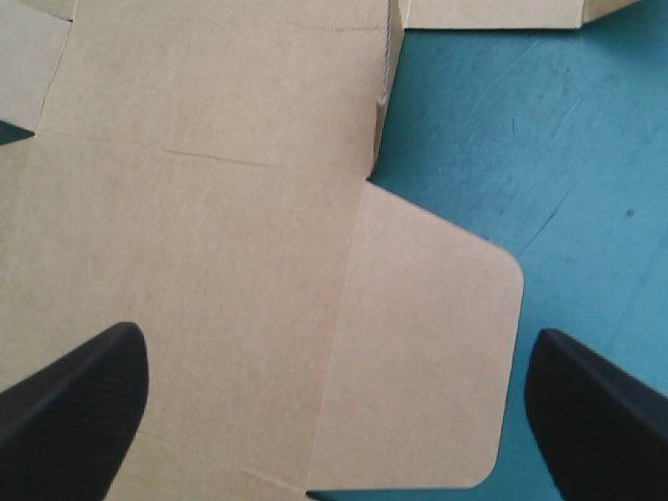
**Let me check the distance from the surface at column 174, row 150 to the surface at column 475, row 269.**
22.3 centimeters

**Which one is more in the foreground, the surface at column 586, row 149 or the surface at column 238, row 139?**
The surface at column 586, row 149

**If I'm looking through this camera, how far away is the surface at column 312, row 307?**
31.9 centimeters

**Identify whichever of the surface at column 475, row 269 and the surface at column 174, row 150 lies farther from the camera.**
The surface at column 174, row 150

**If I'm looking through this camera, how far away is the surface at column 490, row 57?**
31.3 centimeters

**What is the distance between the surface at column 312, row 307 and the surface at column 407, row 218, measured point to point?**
8.0 centimeters

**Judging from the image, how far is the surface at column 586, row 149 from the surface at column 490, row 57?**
7.9 centimeters

